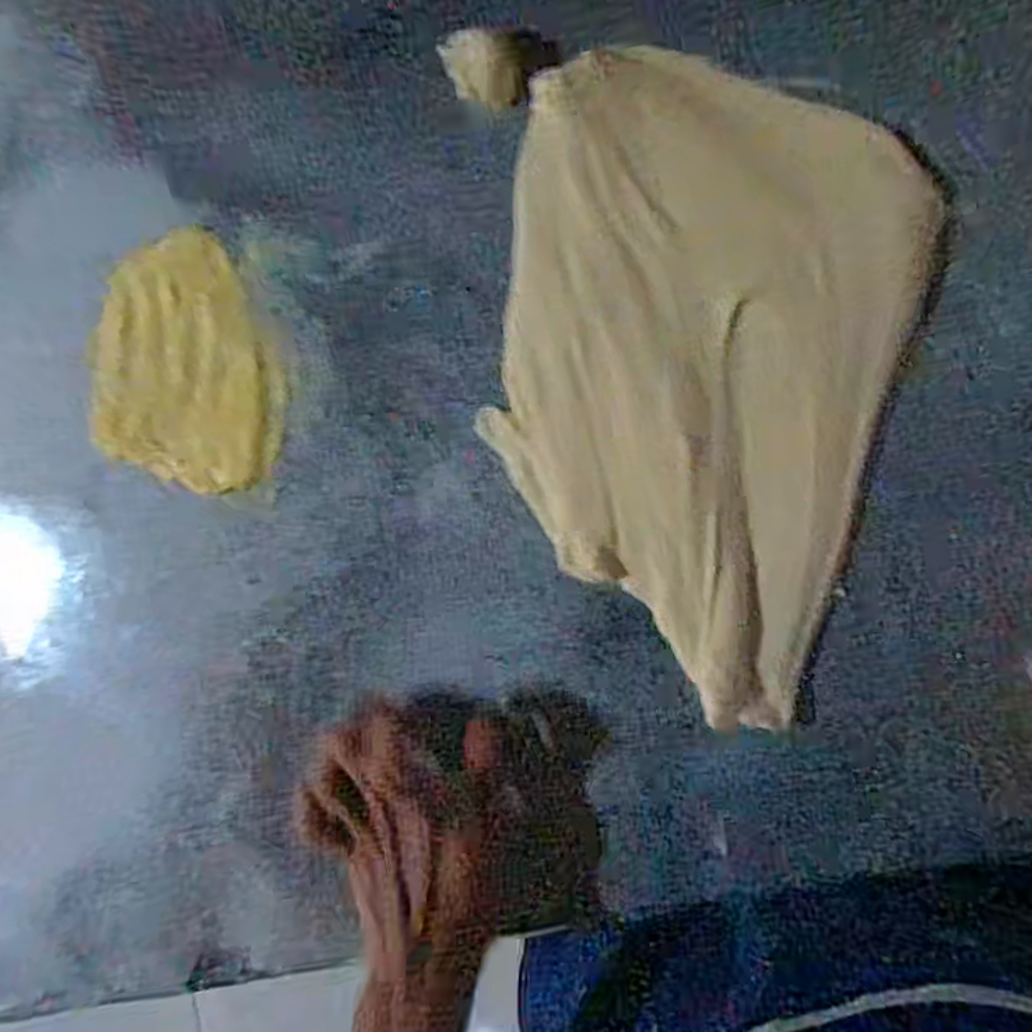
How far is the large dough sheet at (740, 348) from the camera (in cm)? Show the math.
Endpoints: (886, 128), (705, 718)
True size ~ 31.3 cm
Apparent size = sqrt((886 - 705)**2 + (718 - 128)**2) = 617 px
Focal length ~ 840 px
Depth = focal length * true size / apparent size = 840 * 31.3 / 617 = 42.6 cm
